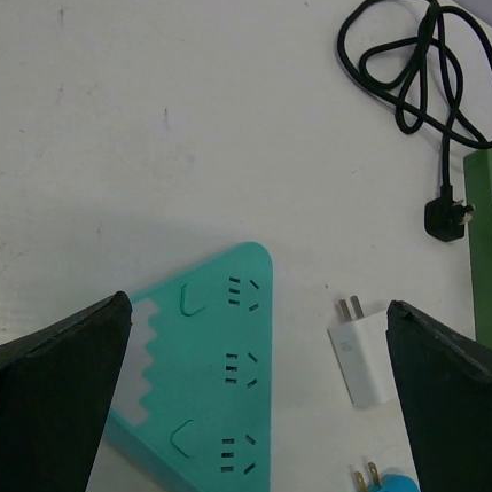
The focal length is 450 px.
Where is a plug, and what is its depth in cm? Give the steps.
Pixel: (445, 215)
Endpoints: (430, 201), (464, 231)
Span in pixels = sqrt((464 - 430)^2 + (231 - 201)^2) = 45 px
Real span ≈ 4.1 cm
Distance from the camera = focal length * real span / span in pixels = 450 * 4.1 / 45 = 41.0 cm
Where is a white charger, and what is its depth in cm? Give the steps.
Pixel: (359, 337)
Endpoints: (354, 296), (368, 406)
Span in pixels = sqrt((368 - 354)^2 + (406 - 296)^2) = 111 px
Real span ≈ 7.6 cm
Distance from the camera = focal length * real span / span in pixels = 450 * 7.6 / 111 = 30.8 cm
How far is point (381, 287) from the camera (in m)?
0.357
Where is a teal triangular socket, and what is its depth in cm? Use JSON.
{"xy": [190, 410], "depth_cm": 21.1}
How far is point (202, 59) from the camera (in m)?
0.329
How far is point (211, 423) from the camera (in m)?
0.217
